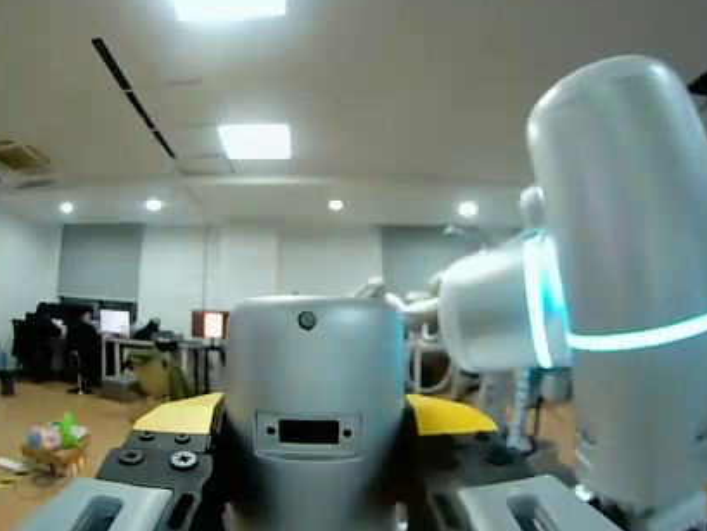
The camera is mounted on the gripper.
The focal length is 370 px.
The depth gap between the spot at 414,61 and the farther spot at 232,213 is 8 feet.
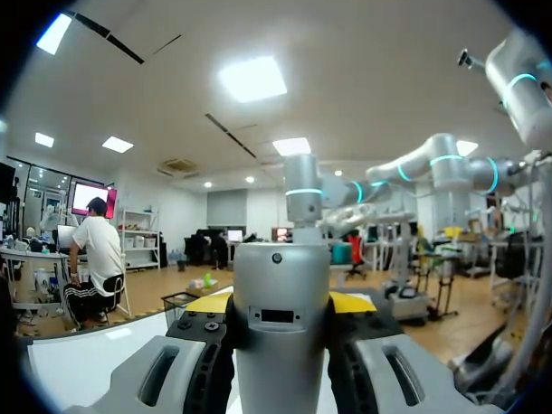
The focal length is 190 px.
The depth gap between the grey cylindrical probe at 280,342 and the farther spot at 304,59 is 5 feet.
